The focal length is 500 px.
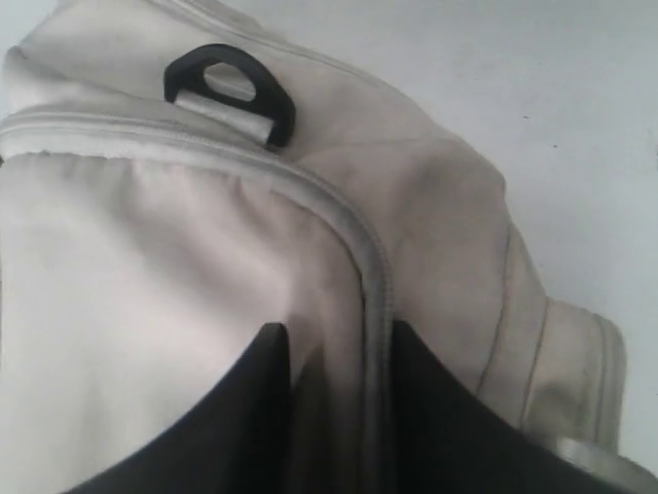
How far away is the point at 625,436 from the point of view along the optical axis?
0.239 metres

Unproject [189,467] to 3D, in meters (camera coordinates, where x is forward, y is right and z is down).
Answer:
(0.065, -0.018, 0.031)

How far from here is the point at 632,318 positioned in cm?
26.8

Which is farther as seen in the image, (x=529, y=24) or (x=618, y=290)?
(x=529, y=24)

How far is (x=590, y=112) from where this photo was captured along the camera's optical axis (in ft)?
1.146

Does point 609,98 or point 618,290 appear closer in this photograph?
point 618,290

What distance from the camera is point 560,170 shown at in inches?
12.86

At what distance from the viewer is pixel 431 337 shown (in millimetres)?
170

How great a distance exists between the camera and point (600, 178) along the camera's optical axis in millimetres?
319

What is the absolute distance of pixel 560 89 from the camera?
365 mm

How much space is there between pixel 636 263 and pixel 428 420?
260 millimetres

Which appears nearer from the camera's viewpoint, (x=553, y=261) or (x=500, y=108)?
(x=553, y=261)

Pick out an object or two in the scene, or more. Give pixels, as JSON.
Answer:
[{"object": "cream duffel bag", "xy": [153, 278]}]

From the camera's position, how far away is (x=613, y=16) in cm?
39.9

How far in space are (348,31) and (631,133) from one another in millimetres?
235

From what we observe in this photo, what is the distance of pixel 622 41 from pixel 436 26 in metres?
0.140

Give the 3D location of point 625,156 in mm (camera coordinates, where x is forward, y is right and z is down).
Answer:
(325, 189, -42)
